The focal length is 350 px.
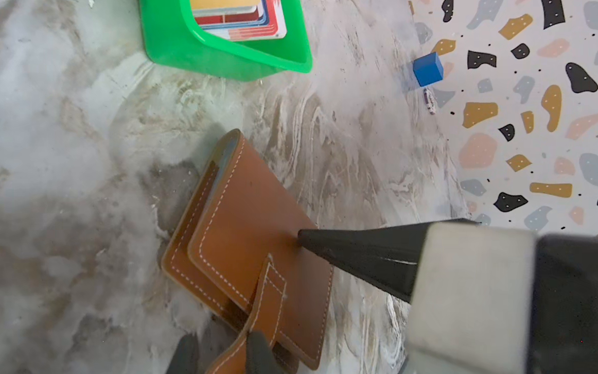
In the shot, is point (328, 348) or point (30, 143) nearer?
point (30, 143)

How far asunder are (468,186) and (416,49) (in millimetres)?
264

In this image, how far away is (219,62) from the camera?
0.161 meters

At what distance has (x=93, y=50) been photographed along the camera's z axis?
5.00 inches

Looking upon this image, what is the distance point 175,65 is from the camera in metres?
0.159

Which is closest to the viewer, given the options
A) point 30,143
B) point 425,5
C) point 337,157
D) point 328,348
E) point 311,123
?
point 30,143

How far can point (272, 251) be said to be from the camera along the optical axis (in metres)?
0.179

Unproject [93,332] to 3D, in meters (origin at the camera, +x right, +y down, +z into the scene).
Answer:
(-0.073, 0.049, 0.115)

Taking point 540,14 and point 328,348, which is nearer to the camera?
point 328,348

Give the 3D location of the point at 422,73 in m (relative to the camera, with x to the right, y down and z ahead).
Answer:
(0.172, -0.158, 0.548)

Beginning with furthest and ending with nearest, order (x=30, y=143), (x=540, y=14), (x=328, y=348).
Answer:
1. (x=540, y=14)
2. (x=328, y=348)
3. (x=30, y=143)

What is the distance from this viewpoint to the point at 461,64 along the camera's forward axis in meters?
0.674

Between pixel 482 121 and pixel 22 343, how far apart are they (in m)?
0.723

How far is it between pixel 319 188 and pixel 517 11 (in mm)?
556

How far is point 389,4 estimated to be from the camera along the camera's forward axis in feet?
1.706

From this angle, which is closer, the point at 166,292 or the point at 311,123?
the point at 166,292

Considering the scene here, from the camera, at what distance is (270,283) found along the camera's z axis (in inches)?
6.76

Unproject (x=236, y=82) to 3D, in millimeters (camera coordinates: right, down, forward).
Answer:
(-39, -60, 204)

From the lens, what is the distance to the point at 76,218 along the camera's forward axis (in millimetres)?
114

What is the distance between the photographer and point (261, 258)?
171mm

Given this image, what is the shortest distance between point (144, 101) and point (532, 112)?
0.672 m

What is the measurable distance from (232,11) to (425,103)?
0.461m

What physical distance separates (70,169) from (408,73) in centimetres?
49.6
